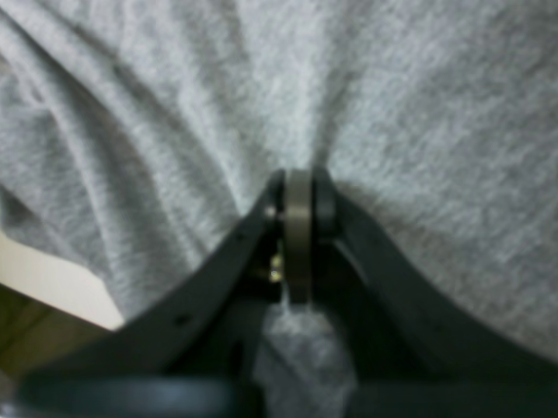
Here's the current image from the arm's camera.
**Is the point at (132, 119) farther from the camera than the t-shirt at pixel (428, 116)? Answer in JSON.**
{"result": true}

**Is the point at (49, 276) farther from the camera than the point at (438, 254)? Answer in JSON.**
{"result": true}

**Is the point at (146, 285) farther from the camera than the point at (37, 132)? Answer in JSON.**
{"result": false}

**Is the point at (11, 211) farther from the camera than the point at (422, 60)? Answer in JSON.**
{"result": true}

